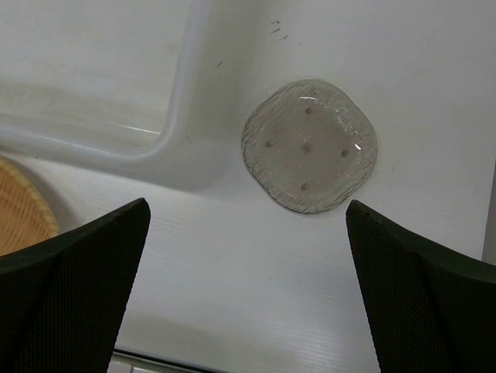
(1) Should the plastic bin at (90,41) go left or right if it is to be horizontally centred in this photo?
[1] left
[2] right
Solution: 2
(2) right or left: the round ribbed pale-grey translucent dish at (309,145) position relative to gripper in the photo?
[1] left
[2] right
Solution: 2
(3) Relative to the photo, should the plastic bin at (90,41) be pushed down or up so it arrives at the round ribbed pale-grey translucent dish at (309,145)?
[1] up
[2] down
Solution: 2
